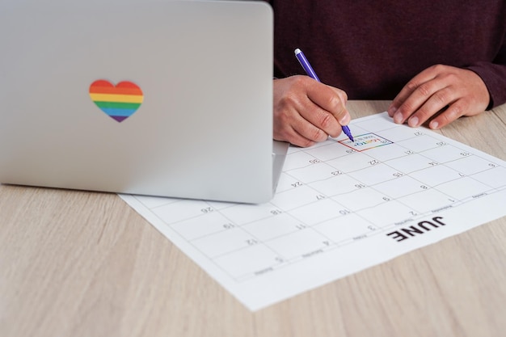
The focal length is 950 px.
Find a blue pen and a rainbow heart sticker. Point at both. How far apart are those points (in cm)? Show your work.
Blue pen: pixel (315, 77), depth ≈ 119.9 cm
Rainbow heart sticker: pixel (116, 98), depth ≈ 96.2 cm
Gap in the image plane ≈ 22.0 cm
Depth gap = 119.9 - 96.2 = 23.7 cm
Total distance = √(gap in the image plane² + depth gap²) = √(22.0² + 23.7²) = 32.3 cm
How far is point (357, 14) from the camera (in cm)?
139.7
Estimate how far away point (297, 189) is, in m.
1.04
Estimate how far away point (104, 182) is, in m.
1.02
